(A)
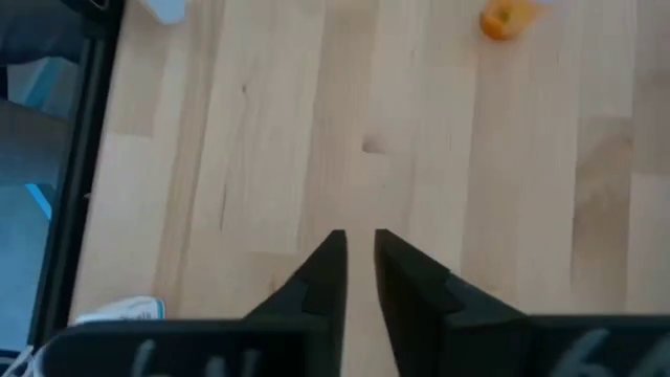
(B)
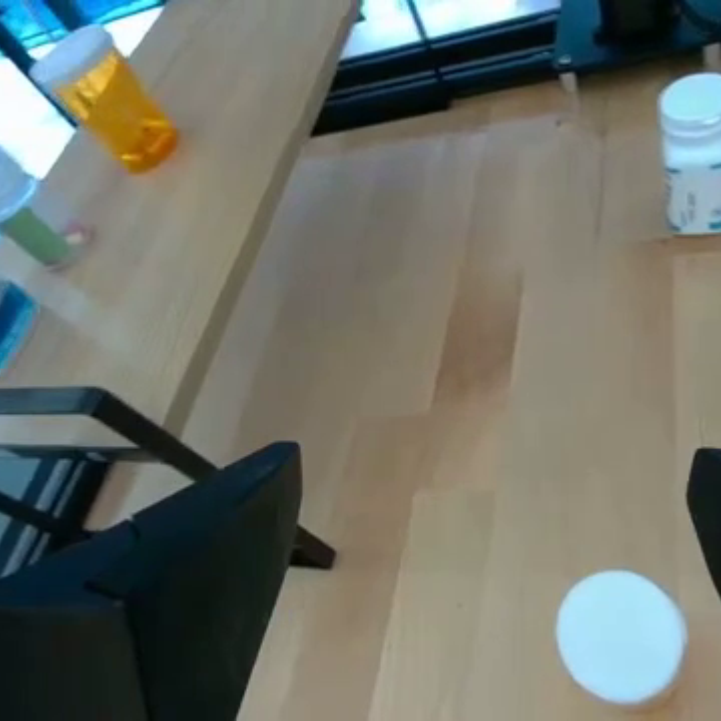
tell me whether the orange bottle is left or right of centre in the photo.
left
